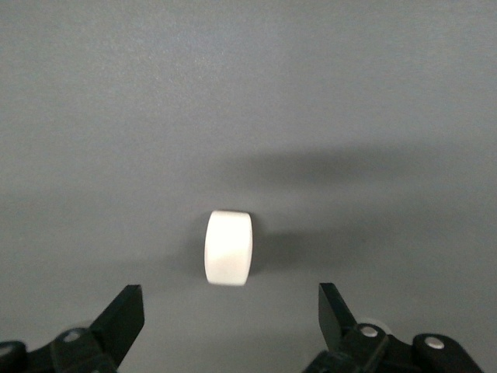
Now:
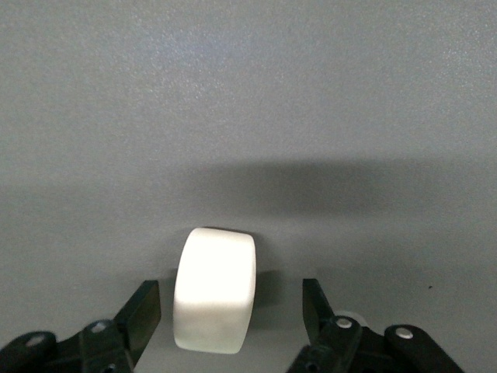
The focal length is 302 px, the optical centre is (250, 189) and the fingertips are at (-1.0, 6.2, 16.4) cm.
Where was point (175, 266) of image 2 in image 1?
[202, 239]
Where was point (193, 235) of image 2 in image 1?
[213, 216]
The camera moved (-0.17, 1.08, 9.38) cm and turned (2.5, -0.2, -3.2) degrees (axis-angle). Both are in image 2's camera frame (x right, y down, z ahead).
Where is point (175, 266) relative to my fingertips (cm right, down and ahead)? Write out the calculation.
In image 1: (202, 239)
Lens distortion: small
Without the rotation = (202, 239) rotated by (-2.5, 0.2, 3.2) degrees = (200, 250)
Disparity in x = 200 − 175 = 25 px
Pixels from centre = 200 − 250 = -50 px
Depth = (focal length × move right − pixels from centre × move ahead) / disparity = (302 × (-0.17) − (-50) × 9.38) / 25 = (-51.34 − (-469)) / 25 = 417.66 / 25 = 16.7 cm
Right of the camera = (x − centre x) × depth / focal length = (175 − 250) × 16.7 / 302 = -4.1 cm
Down from the camera = (y − centre y) × depth / focal length = (266 − 189) × 16.7 / 302 = 4.3 cm
From the fingertips = (right, down, depth) − fingertips = (-4.1, 4.3, 16.7) − (-1.0, 6.2, 16.4) = (-3.1, -1.9, 0.3) cm
Between the fingers? no
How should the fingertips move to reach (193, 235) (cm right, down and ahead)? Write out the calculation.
In image 1: (213, 216)
Lens distortion: small
Without the rotation = (213, 216) rotated by (-2.5, 0.2, 3.2) degrees = (212, 227)
Disparity in x = 212 − 193 = 19 px
Pixels from centre = 212 − 250 = -38 px
Depth = (focal length × move right − pixels from centre × move ahead) / disparity = (302 × (-0.17) − (-38) × 9.38) / 19 = (-51.34 − (-356.44)) / 19 = 305.1 / 19 = 16.1 cm
Right of the camera = (x − centre x) × depth / focal length = (193 − 250) × 16.1 / 302 = -3.0 cm
Down from the camera = (y − centre y) × depth / focal length = (235 − 189) × 16.1 / 302 = 2.5 cm
From the fingertips = (right, down, depth) − fingertips = (-3.0, 2.5, 16.1) − (-1.0, 6.2, 16.4) = (-2.0, -3.7, -0.3) cm
Between the fingers? no
